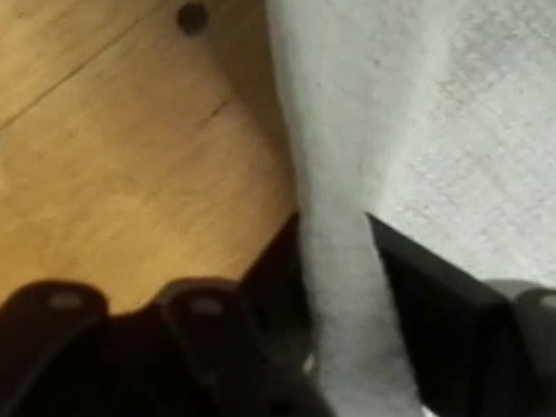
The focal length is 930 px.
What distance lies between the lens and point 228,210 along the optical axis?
0.28m

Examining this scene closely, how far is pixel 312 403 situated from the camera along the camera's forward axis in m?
0.10

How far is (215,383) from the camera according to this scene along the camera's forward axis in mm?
106

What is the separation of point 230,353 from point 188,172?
16.5 centimetres

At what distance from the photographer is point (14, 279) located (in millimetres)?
290

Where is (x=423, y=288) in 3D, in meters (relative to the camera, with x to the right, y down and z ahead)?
(0.021, 0.012, 0.144)

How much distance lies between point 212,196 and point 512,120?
0.286 ft

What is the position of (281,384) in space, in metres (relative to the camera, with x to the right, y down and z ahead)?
(0.000, 0.019, 0.104)

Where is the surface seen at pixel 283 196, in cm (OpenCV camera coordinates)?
(0.1, -0.4, 27.9)

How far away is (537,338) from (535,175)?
0.14 metres

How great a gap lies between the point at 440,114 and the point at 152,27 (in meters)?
0.08

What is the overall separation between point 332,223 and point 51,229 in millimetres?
155

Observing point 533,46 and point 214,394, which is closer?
point 214,394

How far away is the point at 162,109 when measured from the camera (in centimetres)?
26.5

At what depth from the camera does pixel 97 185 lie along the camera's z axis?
0.903 ft

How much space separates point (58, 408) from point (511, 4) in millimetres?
173

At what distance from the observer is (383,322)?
0.14 m

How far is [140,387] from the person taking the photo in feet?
0.38

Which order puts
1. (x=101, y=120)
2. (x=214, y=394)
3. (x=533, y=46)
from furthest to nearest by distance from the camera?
(x=101, y=120) → (x=533, y=46) → (x=214, y=394)

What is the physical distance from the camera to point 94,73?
0.849 ft

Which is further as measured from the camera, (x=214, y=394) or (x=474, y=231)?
(x=474, y=231)

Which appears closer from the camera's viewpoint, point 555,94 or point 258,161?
point 555,94

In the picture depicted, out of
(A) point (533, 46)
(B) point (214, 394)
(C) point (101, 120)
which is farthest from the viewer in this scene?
(C) point (101, 120)
